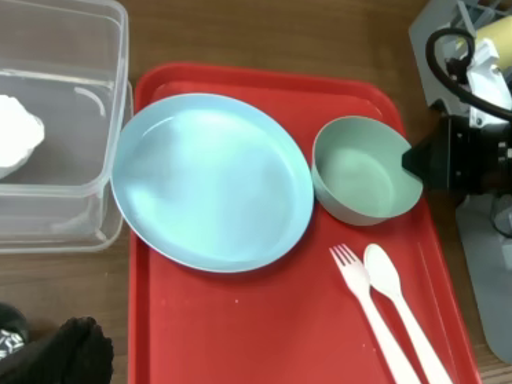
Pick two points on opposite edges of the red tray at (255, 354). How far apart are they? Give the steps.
Actual size ≈ 29.9 cm
Edge pixels: (130, 315), (460, 315)
Size in the image = 460 - 130 = 330 px
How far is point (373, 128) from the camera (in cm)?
48.8
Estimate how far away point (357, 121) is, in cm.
47.7
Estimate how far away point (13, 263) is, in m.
0.342
